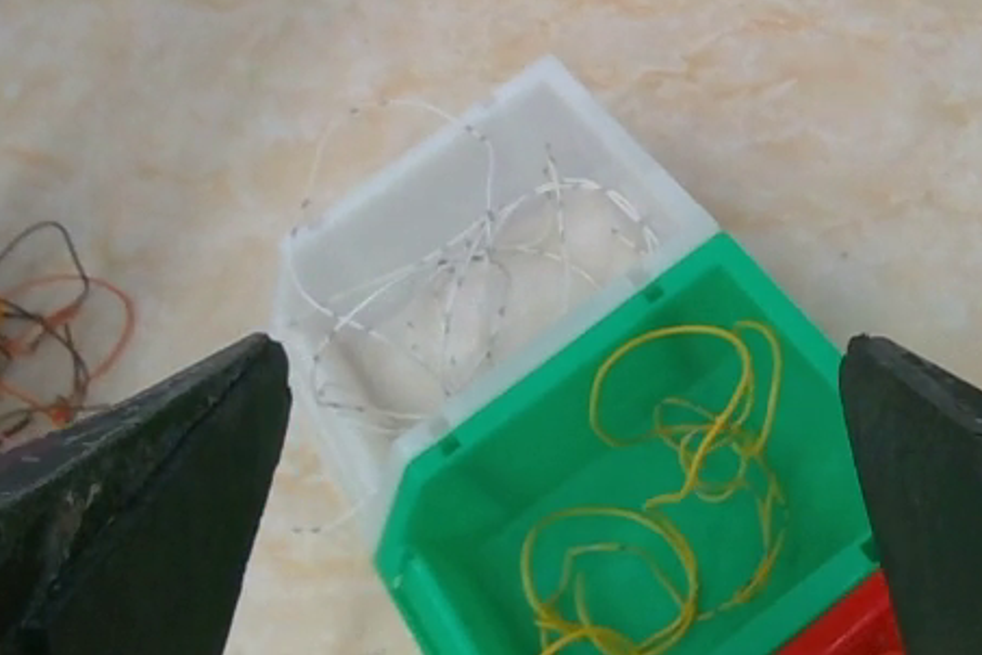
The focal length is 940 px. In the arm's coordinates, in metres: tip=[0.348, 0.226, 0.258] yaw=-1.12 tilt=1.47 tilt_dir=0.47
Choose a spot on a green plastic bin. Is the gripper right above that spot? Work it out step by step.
Green plastic bin: at (521, 465)
Spot straight below the gripper: (734, 642)
Offset right in the image ≈ -0.070 m
Offset up in the image ≈ 0.058 m
Image right, in the arm's axes = (cos(yaw), sin(yaw)) = (cos(-1.12), sin(-1.12)) = (0.436, -0.900)
Image up, in the arm's axes = (-sin(yaw), cos(yaw)) = (0.900, 0.436)
Move = offset right × image right + offset up × image up = -0.070 × (0.436, -0.900) + 0.058 × (0.900, 0.436) = (0.022, 0.088) m
Goal = tip + move = (0.348, 0.226) + (0.022, 0.088) = (0.370, 0.314) m
Distance to move = √(0.022² + 0.088²) = 0.091 m
Lined up (within 0.02 m)? 0.091 ≥ 0.02, so no
